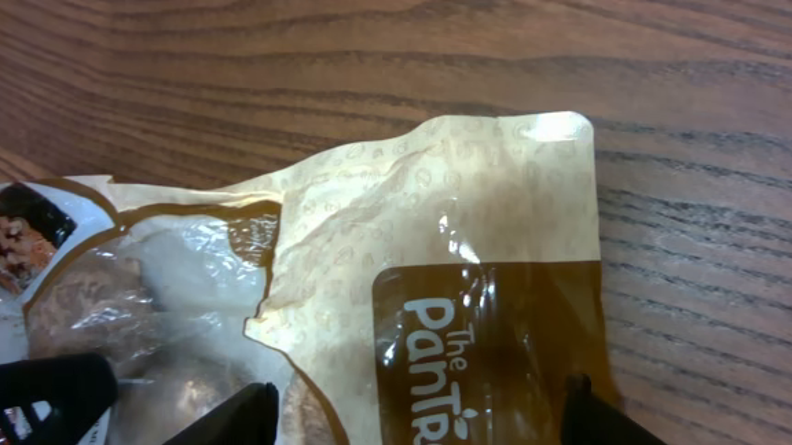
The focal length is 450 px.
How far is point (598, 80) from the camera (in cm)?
13.2
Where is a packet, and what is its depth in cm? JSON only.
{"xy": [396, 260], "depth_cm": 12.3}
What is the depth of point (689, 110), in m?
0.12
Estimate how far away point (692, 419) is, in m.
0.12
